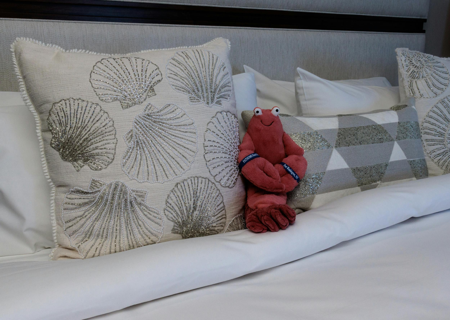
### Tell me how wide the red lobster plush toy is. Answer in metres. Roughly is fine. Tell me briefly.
That'd be about 0.16 meters.

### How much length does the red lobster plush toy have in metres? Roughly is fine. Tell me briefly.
close to 0.29 meters

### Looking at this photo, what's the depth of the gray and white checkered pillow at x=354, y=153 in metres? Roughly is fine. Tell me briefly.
Around 1.09 meters.

